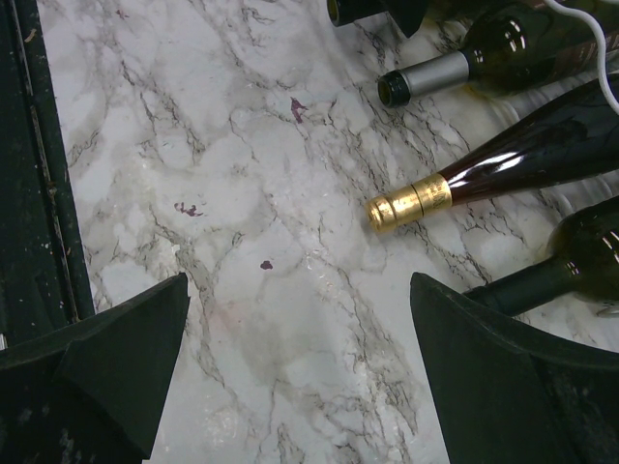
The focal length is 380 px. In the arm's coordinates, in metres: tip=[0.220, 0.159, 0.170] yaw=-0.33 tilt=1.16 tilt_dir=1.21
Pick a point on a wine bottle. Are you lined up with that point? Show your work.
Wine bottle: at (581, 266)
Spot straight below the gripper: (295, 316)
Offset right in the picture ≈ 0.196 m
Offset up in the picture ≈ 0.026 m
Picture right, in the arm's axes = (cos(yaw), sin(yaw)) = (cos(-0.33), sin(-0.33)) = (0.946, -0.324)
Picture up, in the arm's axes = (-sin(yaw), cos(yaw)) = (0.324, 0.946)
Move = offset right · picture right + offset up · picture up = 0.196 · (0.946, -0.324) + 0.026 · (0.324, 0.946) = (0.194, -0.039) m
Goal = tip + move = (0.220, 0.159) + (0.194, -0.039) = (0.414, 0.120) m
Distance to move = √(0.194² + (-0.039)²) = 0.198 m
Lined up (within 0.02 m)? 0.198 ≥ 0.02, so no
